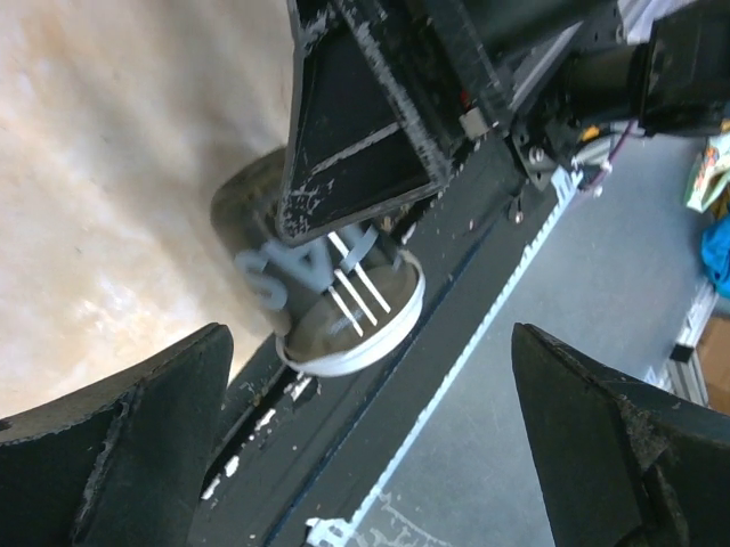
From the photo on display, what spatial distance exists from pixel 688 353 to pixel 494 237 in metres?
0.490

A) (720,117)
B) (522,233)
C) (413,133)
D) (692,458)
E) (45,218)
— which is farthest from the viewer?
(522,233)

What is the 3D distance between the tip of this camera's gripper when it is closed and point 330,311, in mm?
83

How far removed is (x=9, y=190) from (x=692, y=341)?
34.26 inches

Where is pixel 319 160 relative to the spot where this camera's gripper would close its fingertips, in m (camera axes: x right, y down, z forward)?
(-0.018, -0.061, 0.033)

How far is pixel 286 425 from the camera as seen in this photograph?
1.022 feet

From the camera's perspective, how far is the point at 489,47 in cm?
16.5

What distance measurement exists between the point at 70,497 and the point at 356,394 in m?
0.280

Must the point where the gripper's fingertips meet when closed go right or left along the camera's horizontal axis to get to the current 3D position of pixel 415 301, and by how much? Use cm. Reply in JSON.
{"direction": "right", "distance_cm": 2.3}

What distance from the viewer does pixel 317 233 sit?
0.196 meters

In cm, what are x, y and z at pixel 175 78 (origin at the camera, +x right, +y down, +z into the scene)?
(-9.2, -9.4, 23.7)

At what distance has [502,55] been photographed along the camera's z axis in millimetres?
170

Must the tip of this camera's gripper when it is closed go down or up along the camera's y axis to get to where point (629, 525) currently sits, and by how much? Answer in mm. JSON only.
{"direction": "down", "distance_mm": 23}

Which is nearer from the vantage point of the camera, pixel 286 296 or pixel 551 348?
pixel 551 348

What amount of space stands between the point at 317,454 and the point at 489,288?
7.57 inches

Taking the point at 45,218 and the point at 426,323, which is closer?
the point at 45,218

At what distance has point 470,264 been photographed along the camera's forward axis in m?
0.392

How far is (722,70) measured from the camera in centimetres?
31.8

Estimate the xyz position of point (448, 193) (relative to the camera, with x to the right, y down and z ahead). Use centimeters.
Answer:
(6.3, -6.0, 36.8)

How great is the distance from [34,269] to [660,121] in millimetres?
409

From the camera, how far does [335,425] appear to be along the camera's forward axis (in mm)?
336

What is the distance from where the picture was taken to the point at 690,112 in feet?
1.120

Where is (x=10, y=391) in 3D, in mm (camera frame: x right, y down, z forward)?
(-156, 52, 217)

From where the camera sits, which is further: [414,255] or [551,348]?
[414,255]

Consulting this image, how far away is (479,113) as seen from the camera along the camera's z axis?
16.5 cm

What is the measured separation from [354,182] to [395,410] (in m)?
0.230

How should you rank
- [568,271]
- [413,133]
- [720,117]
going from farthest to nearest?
[568,271], [720,117], [413,133]
